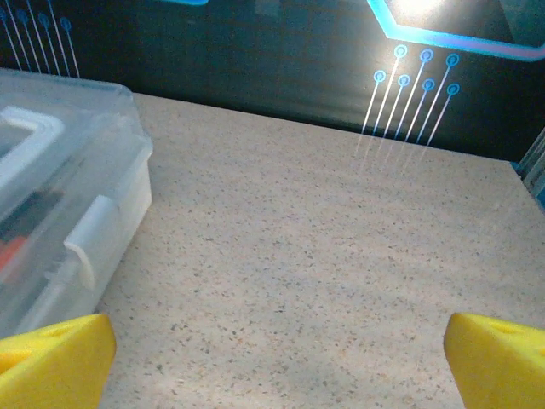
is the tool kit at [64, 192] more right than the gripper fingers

No

